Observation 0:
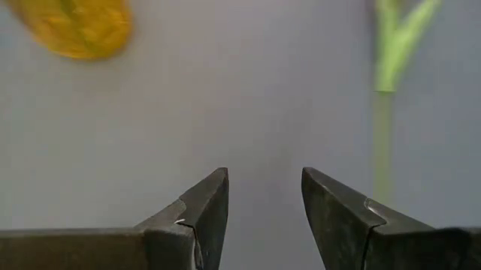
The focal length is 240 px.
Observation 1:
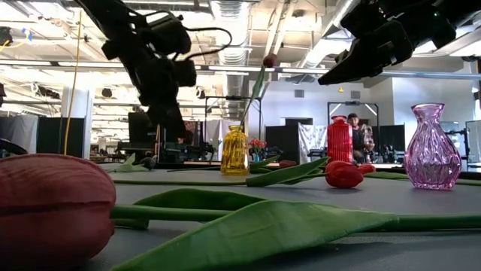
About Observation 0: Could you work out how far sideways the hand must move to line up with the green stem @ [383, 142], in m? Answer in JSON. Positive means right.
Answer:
{"right_m": 0.114}
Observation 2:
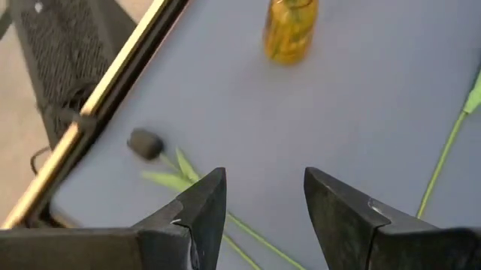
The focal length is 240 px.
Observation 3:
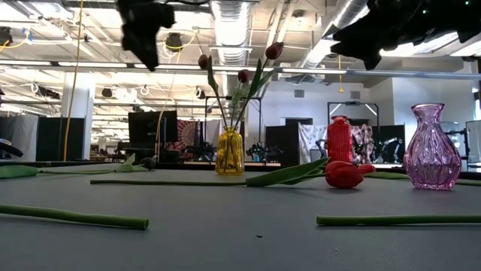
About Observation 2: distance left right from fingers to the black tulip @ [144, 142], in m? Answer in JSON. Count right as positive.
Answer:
{"right_m": -0.139}
